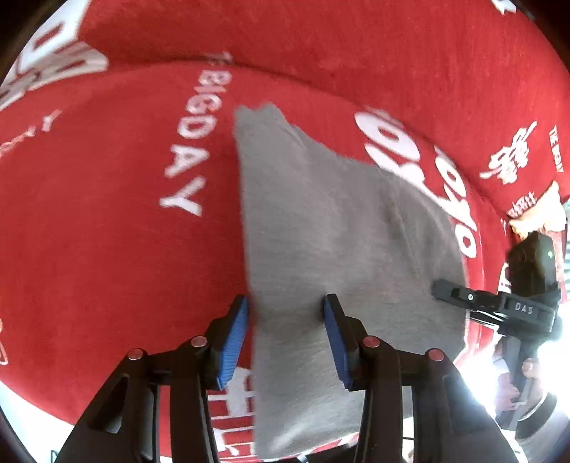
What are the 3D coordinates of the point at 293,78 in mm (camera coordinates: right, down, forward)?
(9, -207, 223)

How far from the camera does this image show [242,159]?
0.137 m

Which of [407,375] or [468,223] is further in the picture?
[468,223]

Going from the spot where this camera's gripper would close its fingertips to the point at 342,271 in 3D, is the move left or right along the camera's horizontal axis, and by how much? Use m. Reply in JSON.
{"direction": "right", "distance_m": 0.036}

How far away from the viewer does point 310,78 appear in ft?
0.720

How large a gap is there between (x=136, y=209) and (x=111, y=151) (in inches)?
2.97

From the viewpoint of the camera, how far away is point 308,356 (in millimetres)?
122

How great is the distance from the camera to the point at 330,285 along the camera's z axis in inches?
5.12

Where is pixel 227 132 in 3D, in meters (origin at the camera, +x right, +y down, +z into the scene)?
(-0.057, -0.107, 0.190)

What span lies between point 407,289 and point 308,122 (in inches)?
8.06

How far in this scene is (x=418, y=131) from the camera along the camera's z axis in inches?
11.43

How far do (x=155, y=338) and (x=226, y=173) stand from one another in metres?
0.154

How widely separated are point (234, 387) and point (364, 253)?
0.141 m

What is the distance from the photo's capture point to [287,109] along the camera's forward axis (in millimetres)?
223

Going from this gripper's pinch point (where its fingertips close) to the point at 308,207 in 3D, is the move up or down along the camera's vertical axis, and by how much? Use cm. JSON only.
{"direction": "up", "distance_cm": 5.6}

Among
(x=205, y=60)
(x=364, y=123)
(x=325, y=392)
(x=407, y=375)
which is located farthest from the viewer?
(x=364, y=123)

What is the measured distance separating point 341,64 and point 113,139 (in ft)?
0.844

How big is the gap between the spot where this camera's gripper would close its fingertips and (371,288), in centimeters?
5.9

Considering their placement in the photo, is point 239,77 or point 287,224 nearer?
point 287,224

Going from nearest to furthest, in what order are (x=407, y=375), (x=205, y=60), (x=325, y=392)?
(x=407, y=375), (x=325, y=392), (x=205, y=60)

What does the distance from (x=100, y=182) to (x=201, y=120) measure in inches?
4.56

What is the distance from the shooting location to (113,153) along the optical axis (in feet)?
0.496

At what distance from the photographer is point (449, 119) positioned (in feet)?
0.733

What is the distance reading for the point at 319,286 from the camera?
12.8cm

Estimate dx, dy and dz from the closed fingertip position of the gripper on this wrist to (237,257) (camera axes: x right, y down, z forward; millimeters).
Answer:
(-39, -22, 45)

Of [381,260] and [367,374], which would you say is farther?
[381,260]

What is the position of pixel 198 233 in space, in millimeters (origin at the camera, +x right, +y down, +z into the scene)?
(-71, -7, 168)
